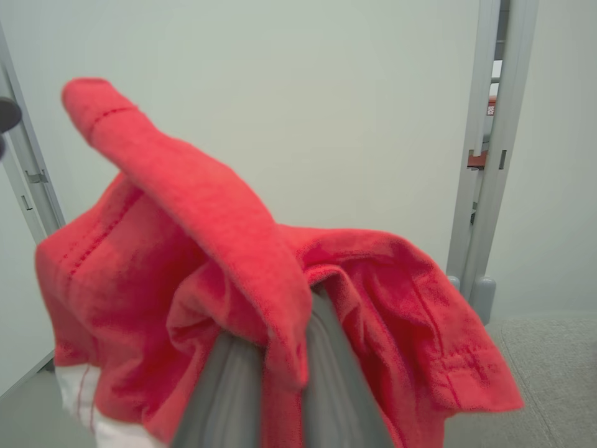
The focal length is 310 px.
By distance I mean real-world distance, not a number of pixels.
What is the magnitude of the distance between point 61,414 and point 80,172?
1.803 feet

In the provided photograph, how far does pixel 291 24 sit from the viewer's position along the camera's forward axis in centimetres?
51.4

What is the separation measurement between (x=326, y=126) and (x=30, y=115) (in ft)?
2.209

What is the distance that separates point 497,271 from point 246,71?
621mm

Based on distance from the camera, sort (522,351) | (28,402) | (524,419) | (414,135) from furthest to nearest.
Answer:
(28,402) → (414,135) → (522,351) → (524,419)

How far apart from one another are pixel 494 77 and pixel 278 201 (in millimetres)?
427

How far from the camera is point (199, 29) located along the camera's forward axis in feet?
1.741

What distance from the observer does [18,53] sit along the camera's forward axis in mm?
575

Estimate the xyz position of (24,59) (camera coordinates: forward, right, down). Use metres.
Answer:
(0.583, -0.589, -0.357)

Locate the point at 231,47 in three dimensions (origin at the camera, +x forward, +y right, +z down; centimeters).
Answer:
(53.8, -12.0, -32.0)

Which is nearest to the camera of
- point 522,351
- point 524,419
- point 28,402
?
point 524,419

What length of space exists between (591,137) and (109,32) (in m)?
0.875

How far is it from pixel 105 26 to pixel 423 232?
74.2 centimetres

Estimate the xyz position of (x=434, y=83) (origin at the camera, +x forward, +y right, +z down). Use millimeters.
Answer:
(524, 228, -236)

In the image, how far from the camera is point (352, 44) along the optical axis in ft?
1.692

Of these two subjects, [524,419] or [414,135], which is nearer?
[524,419]

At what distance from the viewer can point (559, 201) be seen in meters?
0.562

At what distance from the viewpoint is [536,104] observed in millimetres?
512

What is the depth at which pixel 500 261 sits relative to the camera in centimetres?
62.0

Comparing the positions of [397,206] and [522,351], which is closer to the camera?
[522,351]

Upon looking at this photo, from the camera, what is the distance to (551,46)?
0.477 meters

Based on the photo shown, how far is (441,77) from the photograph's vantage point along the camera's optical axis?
519 mm
